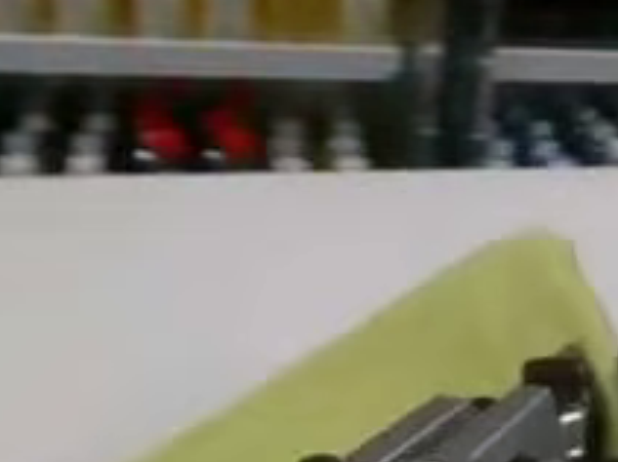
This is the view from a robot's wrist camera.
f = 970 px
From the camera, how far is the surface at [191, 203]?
570 millimeters.

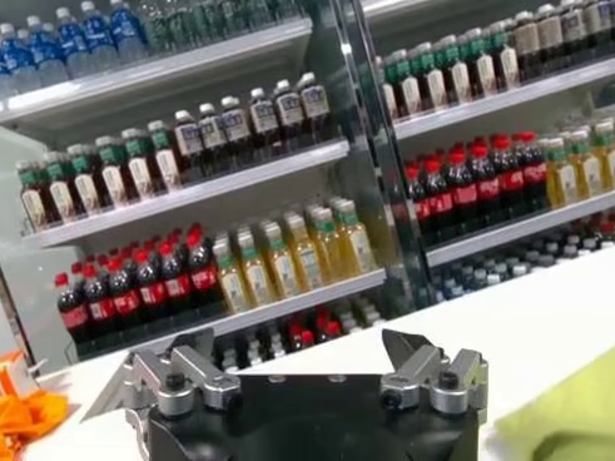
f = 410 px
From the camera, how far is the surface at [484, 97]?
1182 millimeters.

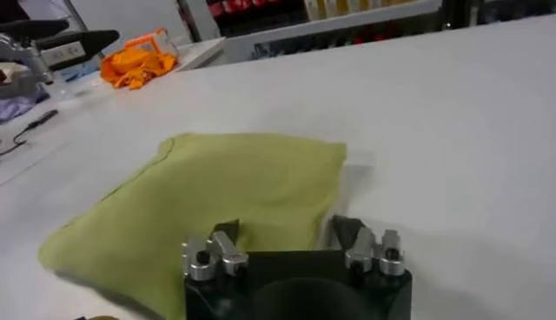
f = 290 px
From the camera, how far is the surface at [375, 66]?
440 millimeters.

